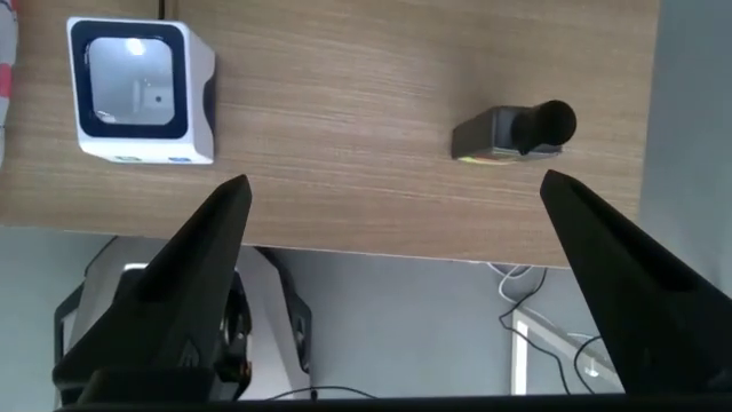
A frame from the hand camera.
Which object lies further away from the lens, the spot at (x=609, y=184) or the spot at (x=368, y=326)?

The spot at (x=368, y=326), by depth.

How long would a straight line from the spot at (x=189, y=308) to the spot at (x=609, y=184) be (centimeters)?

About 43 cm.

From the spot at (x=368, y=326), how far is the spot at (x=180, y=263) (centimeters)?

Roughly 109 cm.

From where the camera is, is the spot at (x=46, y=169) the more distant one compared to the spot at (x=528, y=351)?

no

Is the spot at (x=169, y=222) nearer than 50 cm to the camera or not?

yes

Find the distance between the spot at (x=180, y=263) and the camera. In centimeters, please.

The depth is 8 cm.

